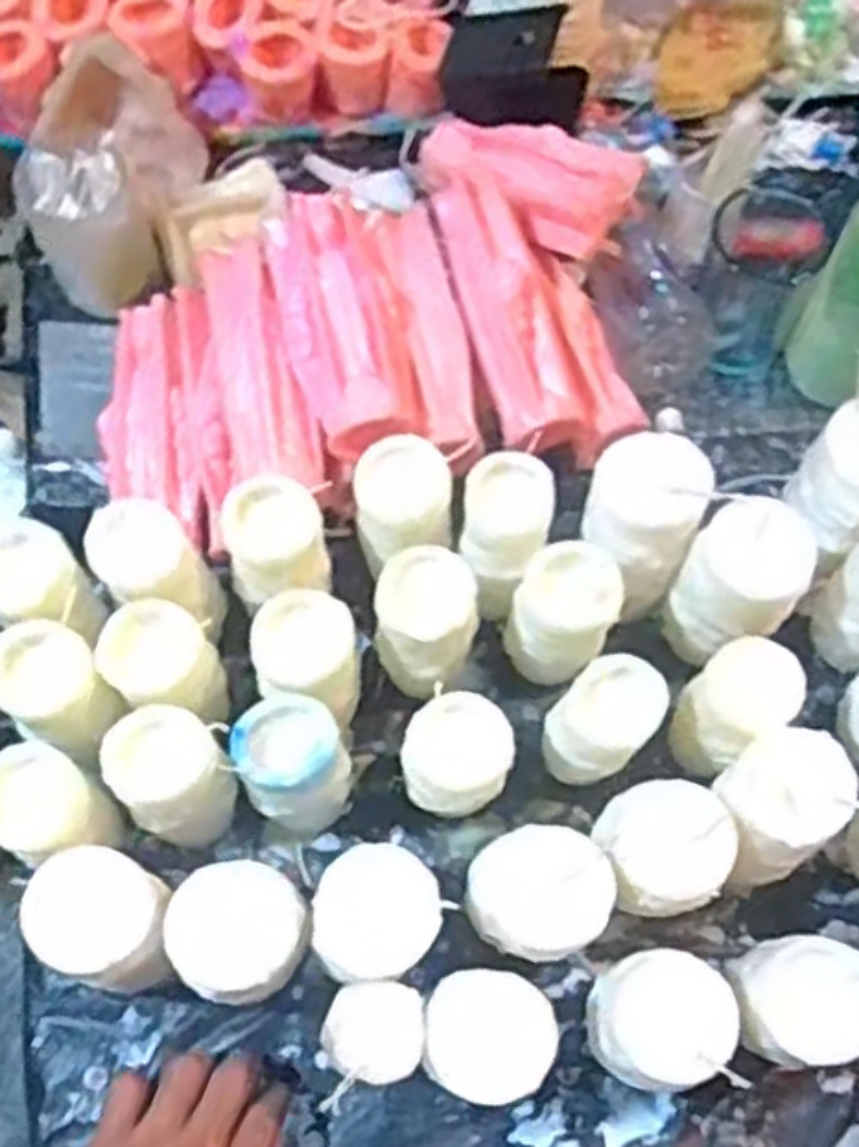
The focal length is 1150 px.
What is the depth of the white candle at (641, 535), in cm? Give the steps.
Edge pixels: (705, 455), (622, 620)
True size ≈ 10.4 cm
Size in pixels = sqrt((705 - 622)^2 + (620 - 455)^2) = 185 px
Distance = focal length * true size / size in pixels = 1150 * 10.4 / 185 = 64.6 cm
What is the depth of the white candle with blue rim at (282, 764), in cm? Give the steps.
Edge pixels: (291, 692), (292, 835)
True size ≈ 7.5 cm
Size in pixels = sqrt((292 - 291)^2 + (835 - 692)^2) = 143 px
Distance = focal length * true size / size in pixels = 1150 * 7.5 / 143 = 60.3 cm
